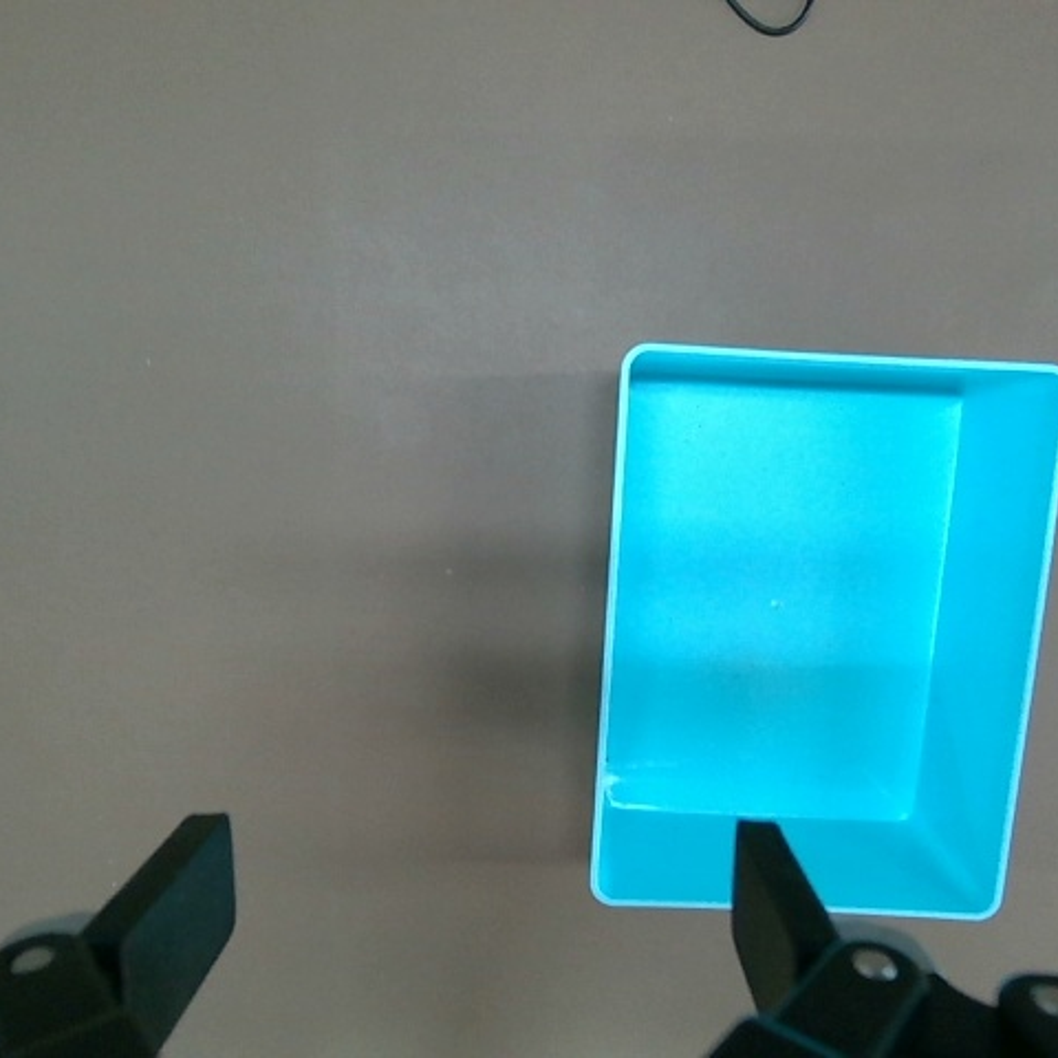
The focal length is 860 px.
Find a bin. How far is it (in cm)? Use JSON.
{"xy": [1003, 642], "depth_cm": 49.5}
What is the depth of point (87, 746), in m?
0.581
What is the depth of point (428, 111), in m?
0.521
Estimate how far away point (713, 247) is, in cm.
53.1
